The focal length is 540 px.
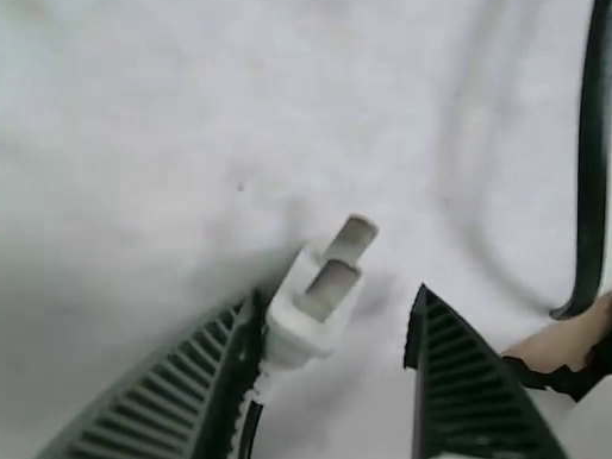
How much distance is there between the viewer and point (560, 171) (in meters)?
0.137

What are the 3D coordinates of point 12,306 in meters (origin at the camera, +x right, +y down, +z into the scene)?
(-0.056, 0.015, 0.102)

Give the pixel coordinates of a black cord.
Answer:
(601, 104)

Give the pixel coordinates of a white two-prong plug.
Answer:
[322, 287]

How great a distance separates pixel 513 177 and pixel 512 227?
1.7 centimetres

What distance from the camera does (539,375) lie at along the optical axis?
19.2 centimetres

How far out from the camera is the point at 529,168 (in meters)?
0.132

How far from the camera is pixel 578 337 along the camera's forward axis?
0.187 metres

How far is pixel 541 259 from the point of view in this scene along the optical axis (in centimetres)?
15.6

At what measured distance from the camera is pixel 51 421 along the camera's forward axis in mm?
124

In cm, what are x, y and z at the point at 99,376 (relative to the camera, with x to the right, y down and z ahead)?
(-4.6, 3.3, 12.1)

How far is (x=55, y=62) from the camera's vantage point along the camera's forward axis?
0.262 feet

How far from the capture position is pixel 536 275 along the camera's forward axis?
0.160m
